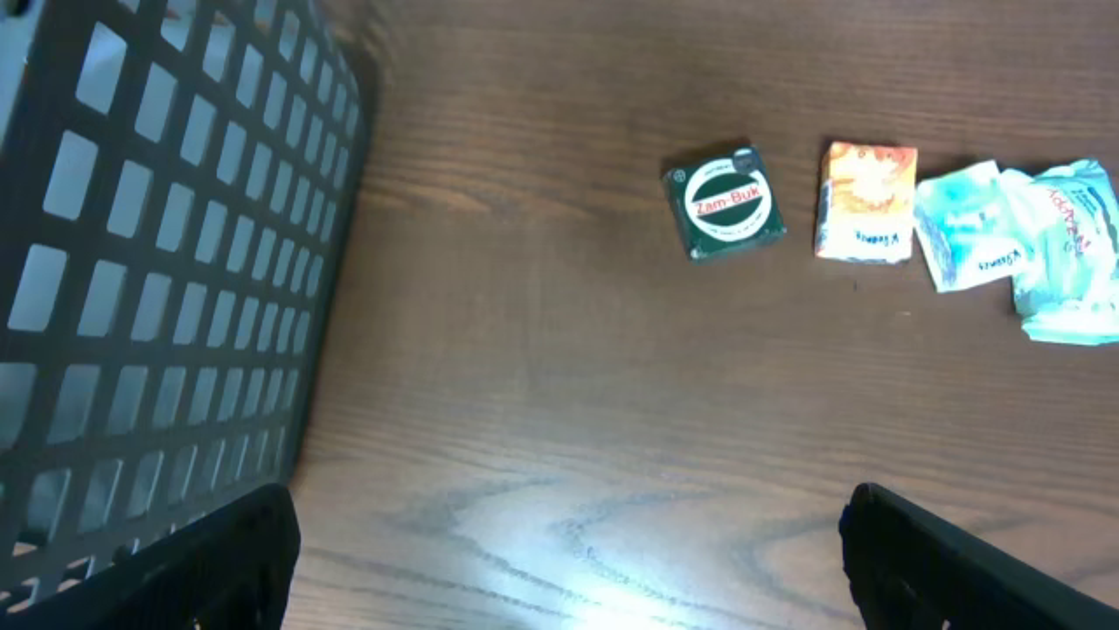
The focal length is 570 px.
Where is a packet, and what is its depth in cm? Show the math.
Pixel: (973, 242)
Edges: (951, 173), (987, 281)
Apparent size = √((987 − 951)² + (281 − 173)²) = 114 px
Real size ≈ 7.2 cm
Depth = focal length × real size ÷ apparent size = 570 × 7.2 ÷ 114 = 36.0 cm
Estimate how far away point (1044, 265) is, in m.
0.345
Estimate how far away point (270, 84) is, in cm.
26.5
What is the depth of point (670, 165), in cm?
40.3
